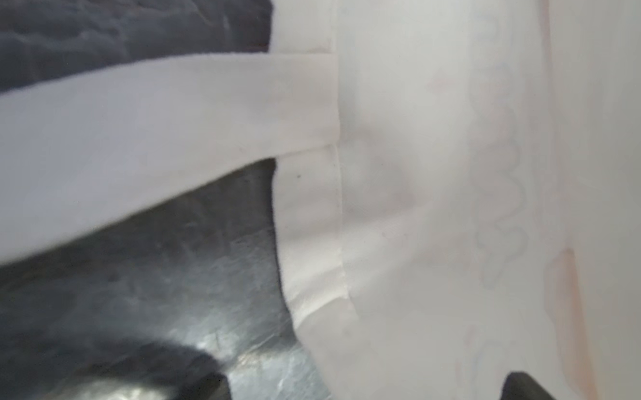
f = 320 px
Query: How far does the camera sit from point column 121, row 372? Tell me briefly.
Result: From where the picture was taken, point column 121, row 372 is about 3.2in away.
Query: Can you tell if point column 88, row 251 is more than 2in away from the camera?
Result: yes
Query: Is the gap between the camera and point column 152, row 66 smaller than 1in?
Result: no
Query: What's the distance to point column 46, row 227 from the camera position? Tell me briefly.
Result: Point column 46, row 227 lies at roughly 2.7in from the camera.
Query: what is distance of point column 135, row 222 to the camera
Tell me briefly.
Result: The depth of point column 135, row 222 is 3.1in.
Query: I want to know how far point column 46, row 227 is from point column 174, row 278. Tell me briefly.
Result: A straight line from point column 46, row 227 to point column 174, row 278 would be 1.1in long.
